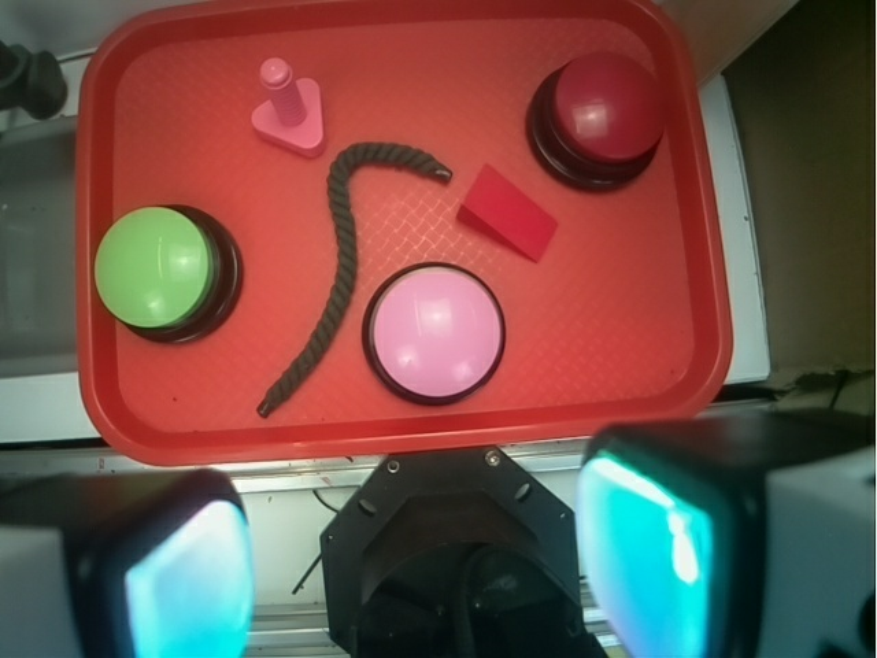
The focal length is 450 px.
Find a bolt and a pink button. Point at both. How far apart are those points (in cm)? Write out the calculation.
Bolt: at (288, 110), depth ≈ 27.2 cm
Pink button: at (435, 333), depth ≈ 25.4 cm
Difference across the image ≈ 16.3 cm
Depth difference = 27.2 - 25.4 = 1.8 cm
Total distance = sqrt(difference across the image^2 + depth difference^2) = sqrt(16.3^2 + 1.8^2) = 16.4 cm
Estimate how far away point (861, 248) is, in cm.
22.6
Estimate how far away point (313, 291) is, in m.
0.289
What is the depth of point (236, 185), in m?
0.291
